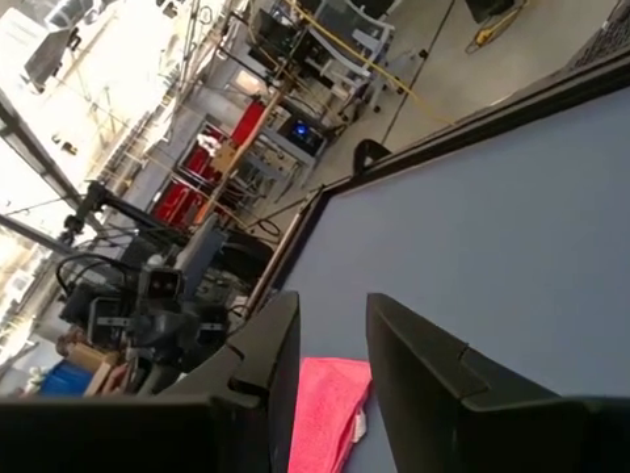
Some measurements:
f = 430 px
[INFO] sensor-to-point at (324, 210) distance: 2.7ft.
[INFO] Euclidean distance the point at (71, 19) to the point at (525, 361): 11.7ft.
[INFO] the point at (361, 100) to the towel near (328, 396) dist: 14.6ft.
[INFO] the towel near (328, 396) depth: 1.3ft.
